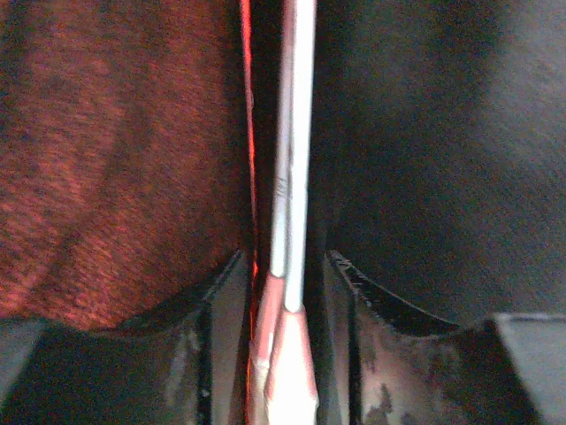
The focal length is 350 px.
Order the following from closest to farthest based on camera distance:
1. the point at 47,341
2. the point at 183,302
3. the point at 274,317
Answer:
the point at 47,341
the point at 183,302
the point at 274,317

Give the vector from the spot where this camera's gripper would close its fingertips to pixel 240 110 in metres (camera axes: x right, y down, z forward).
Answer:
(-0.018, -0.065, 0.000)

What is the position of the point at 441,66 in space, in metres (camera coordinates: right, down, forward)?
(0.047, -0.045, 0.104)

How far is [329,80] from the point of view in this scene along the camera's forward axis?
0.446ft

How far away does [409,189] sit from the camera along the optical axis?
0.120 meters

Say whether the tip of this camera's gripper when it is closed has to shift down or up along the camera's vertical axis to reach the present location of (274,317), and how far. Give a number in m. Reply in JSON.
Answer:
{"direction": "down", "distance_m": 0.018}

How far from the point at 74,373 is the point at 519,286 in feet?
0.344

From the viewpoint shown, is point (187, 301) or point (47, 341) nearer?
point (47, 341)

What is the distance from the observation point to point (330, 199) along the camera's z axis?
0.450ft

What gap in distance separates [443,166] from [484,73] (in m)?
0.028

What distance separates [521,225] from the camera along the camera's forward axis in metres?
0.093

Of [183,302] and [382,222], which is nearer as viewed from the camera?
[183,302]

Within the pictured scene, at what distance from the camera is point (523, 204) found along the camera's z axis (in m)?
0.093

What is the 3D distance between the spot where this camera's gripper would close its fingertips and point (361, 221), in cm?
3.8

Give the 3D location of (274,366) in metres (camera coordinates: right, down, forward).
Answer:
(-0.004, 0.054, 0.124)

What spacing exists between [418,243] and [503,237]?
27mm

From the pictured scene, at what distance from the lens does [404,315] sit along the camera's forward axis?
0.261ft

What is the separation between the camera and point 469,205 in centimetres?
10.4

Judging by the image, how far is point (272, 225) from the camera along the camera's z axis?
132mm

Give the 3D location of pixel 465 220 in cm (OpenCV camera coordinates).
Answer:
(5.5, 0.1, 10.5)

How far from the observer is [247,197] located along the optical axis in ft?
0.484

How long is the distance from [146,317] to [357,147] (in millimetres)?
93

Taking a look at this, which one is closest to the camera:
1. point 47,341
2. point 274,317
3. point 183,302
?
point 47,341

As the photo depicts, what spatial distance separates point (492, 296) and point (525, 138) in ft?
0.148

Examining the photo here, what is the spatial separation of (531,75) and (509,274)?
53 mm

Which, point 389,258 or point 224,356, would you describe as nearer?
point 224,356

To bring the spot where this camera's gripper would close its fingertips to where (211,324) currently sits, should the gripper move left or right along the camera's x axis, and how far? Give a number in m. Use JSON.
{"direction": "left", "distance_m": 0.017}
